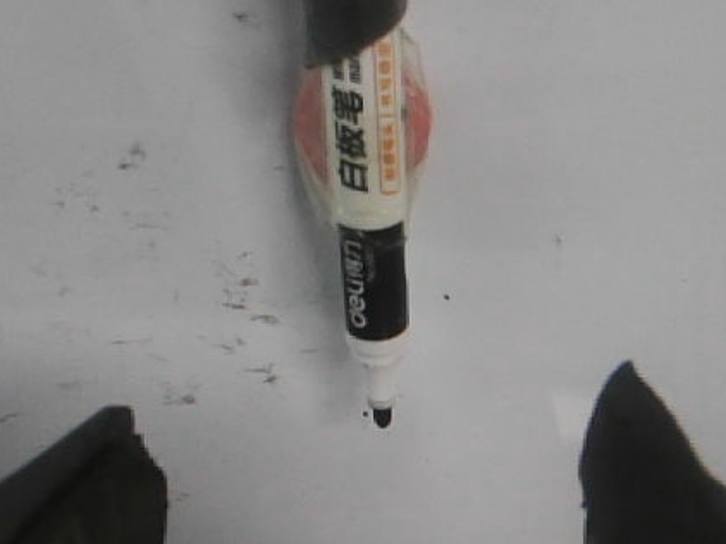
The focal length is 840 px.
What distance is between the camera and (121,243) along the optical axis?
0.660ft

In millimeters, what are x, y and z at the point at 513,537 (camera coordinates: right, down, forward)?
(45, 79, 251)

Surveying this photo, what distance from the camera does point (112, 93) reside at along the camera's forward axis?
0.184 metres

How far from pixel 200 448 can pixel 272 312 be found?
48mm

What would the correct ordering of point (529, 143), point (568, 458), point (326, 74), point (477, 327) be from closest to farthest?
point (326, 74) → point (529, 143) → point (477, 327) → point (568, 458)

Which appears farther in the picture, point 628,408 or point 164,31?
point 164,31

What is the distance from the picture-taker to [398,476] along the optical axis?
0.238 m

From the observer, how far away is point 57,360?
0.217 metres

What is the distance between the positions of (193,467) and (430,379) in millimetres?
71

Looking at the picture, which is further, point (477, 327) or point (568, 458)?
point (568, 458)

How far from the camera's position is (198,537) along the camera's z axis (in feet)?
0.815

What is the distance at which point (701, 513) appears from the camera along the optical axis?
8.7 cm

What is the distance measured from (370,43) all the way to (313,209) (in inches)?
1.99

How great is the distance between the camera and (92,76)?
0.598 ft

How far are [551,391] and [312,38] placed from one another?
11.7 cm

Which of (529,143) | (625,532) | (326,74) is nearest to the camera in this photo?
(625,532)

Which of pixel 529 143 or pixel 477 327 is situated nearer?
pixel 529 143

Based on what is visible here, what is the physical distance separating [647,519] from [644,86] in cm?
11.6

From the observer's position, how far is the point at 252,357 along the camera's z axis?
218mm

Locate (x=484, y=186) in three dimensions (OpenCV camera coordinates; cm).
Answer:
(2.8, -2.0, 19.5)

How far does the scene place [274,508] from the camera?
243 mm

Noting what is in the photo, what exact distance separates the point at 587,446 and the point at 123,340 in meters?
0.135

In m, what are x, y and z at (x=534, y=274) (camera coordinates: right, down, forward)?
(0.042, 0.001, 0.207)
